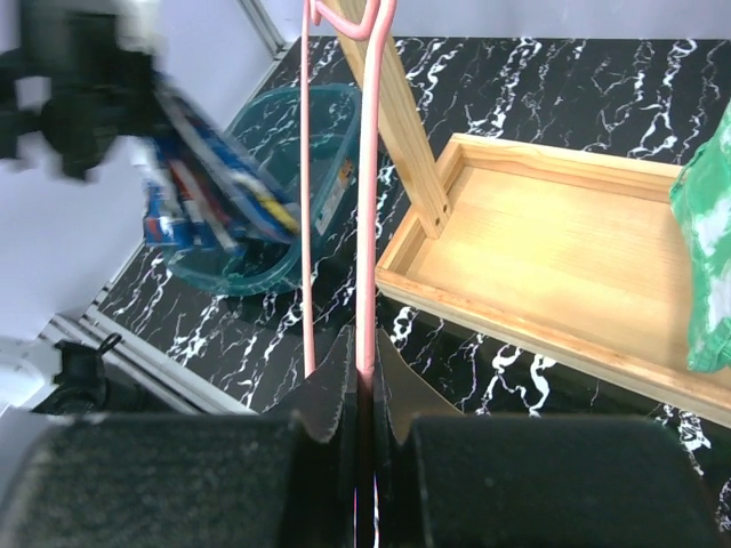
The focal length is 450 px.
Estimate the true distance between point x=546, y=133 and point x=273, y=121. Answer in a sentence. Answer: The direct distance between point x=546, y=133 and point x=273, y=121 works out to 0.476 metres.
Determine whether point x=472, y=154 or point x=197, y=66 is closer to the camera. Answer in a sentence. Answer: Between point x=472, y=154 and point x=197, y=66, the one closer to the camera is point x=472, y=154.
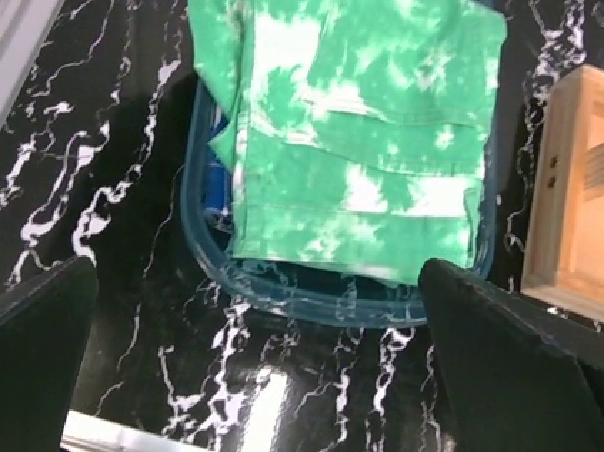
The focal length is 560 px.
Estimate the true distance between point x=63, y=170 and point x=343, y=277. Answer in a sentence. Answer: The direct distance between point x=63, y=170 and point x=343, y=277 works out to 0.251 metres.
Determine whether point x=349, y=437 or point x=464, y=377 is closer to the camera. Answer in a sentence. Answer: Between point x=349, y=437 and point x=464, y=377, the one closer to the camera is point x=464, y=377.
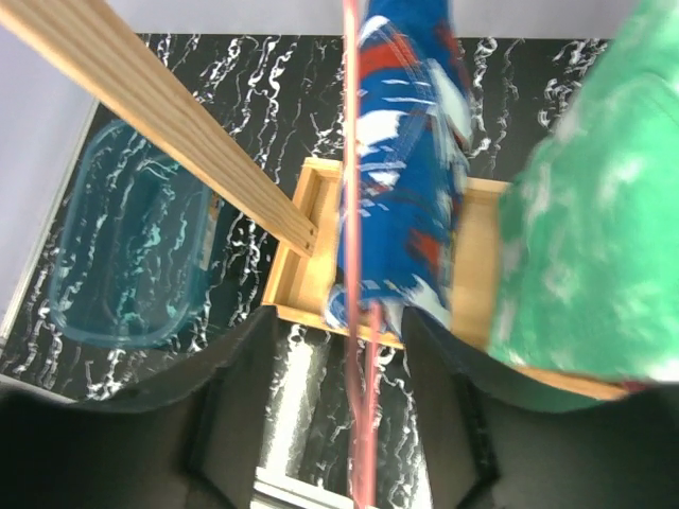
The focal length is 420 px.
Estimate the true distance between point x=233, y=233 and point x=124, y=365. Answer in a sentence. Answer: The direct distance between point x=233, y=233 and point x=124, y=365 works out to 0.275 metres.
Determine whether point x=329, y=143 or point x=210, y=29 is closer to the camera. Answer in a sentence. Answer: Between point x=329, y=143 and point x=210, y=29, the one closer to the camera is point x=329, y=143.
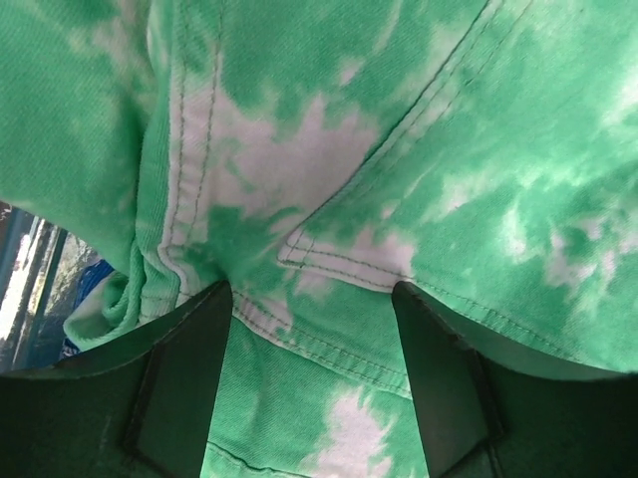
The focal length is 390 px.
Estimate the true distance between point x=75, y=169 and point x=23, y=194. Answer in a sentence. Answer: The direct distance between point x=75, y=169 and point x=23, y=194 works out to 0.013 metres.
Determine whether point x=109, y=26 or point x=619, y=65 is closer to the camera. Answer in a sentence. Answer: Between point x=109, y=26 and point x=619, y=65, the one closer to the camera is point x=109, y=26.
